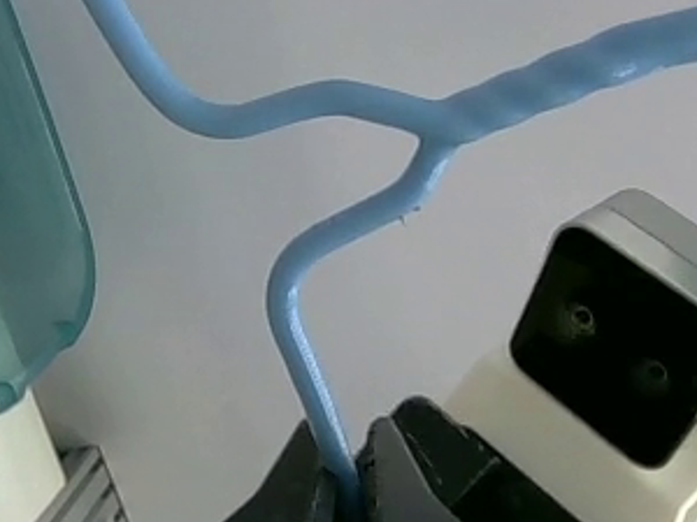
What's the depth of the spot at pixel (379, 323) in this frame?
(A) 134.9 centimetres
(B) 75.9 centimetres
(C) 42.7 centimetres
(B)
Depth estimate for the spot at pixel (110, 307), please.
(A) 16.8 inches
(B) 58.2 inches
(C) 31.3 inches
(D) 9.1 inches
(C)
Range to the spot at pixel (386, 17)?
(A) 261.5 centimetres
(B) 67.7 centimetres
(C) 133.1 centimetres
(B)
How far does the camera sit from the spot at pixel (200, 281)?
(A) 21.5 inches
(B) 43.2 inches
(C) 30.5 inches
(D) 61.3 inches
(C)
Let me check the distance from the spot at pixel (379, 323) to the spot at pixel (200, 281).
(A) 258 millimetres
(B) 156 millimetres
(B)
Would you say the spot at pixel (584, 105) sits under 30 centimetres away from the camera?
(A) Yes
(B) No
(B)
